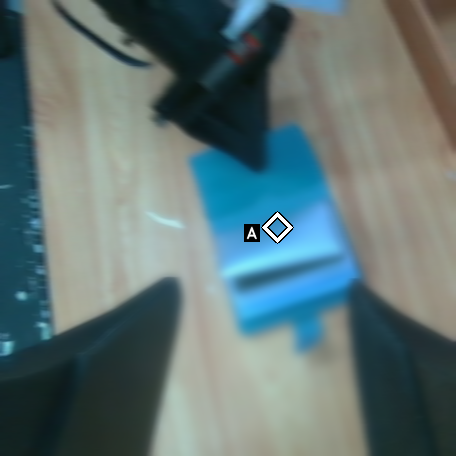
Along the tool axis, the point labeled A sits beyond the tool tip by 14.0 centimeters.
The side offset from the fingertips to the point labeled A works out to 0.6 centimeters right.
